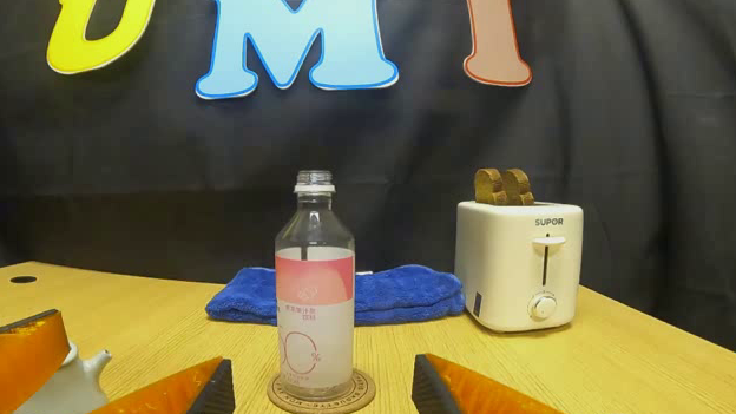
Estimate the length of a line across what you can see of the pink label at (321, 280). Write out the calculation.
Actual size ≈ 4.6 cm
Edge pixels: (276, 280), (353, 280)
Size in the image = 353 - 276 = 77 px
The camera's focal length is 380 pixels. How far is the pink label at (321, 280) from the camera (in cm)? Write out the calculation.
Depth = focal length × actual size / size in the image = 380 × 4.6 / 77 = 22.7 cm
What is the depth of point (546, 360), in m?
0.254
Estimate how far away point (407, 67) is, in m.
0.528
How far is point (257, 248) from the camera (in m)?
0.574
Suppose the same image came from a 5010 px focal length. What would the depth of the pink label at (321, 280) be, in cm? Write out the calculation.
Depth = focal length × actual size / size in the image = 5010 × 4.6 / 77 = 299.3 cm
